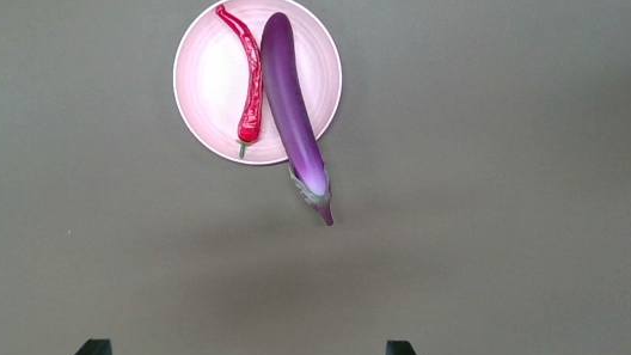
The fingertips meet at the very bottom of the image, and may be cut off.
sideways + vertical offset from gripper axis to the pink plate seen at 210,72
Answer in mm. Left: 73mm / up: 152mm.
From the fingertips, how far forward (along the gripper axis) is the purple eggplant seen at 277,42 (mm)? Approximately 364mm.
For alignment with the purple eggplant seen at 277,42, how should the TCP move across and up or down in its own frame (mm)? Right: 7mm / up: 179mm.
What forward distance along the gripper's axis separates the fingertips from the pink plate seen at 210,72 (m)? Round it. Approximately 0.40m.
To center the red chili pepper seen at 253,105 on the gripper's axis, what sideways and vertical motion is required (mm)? Left: 21mm / up: 111mm.
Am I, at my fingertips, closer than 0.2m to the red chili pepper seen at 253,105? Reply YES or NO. NO.
